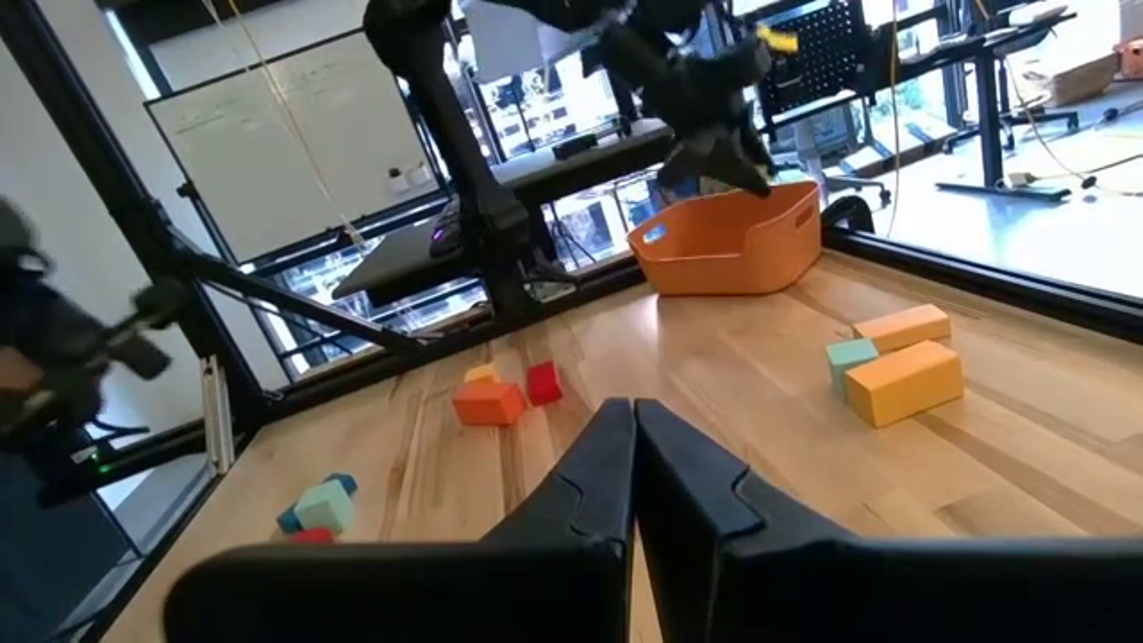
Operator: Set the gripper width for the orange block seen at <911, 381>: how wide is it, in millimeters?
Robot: Approximately 38 mm.
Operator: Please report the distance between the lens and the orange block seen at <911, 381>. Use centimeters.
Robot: About 35.3 cm from the camera.
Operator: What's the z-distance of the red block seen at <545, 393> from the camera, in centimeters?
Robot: Estimated at 54.1 cm.
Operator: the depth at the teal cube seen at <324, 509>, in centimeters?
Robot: The depth is 44.3 cm.
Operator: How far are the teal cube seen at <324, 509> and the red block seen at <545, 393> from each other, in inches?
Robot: Looks like 8.1 in.
